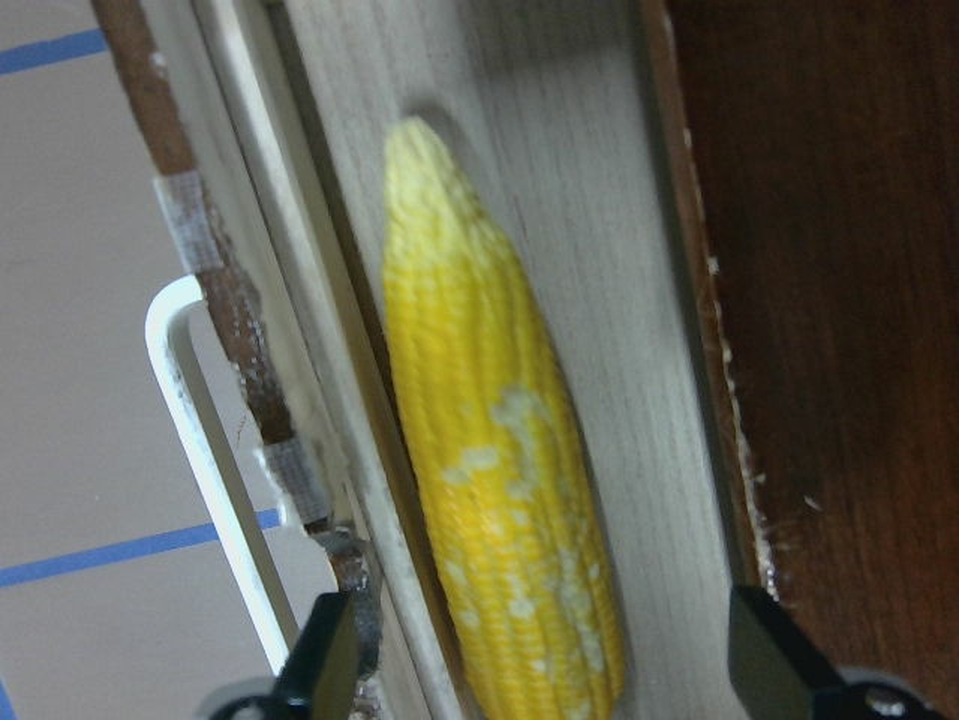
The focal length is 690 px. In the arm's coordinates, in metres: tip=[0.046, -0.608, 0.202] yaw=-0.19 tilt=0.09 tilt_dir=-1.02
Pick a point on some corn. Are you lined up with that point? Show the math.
Corn: pixel (481, 390)
Spot straight below the gripper: (524, 557)
Error right in the picture: about -0.011 m
Error up in the picture: about 0.046 m
Picture right, in the arm's axes = (cos(yaw), sin(yaw)) = (cos(-0.19), sin(-0.19)) = (0.982, -0.189)
Picture up, in the arm's axes = (-sin(yaw), cos(yaw)) = (0.189, 0.982)
Move = error right * picture right + error up * picture up = -0.011 * (0.982, -0.189) + 0.046 * (0.189, 0.982) = (-0.002, 0.047) m
New position = tip + move = (0.046, -0.608) + (-0.002, 0.047) = (0.044, -0.561) m
Length of the move = sqrt((-0.002)^2 + 0.047^2) = 0.047 m
Lined up (within 0.02 m)? 0.047 >= 0.02, so no
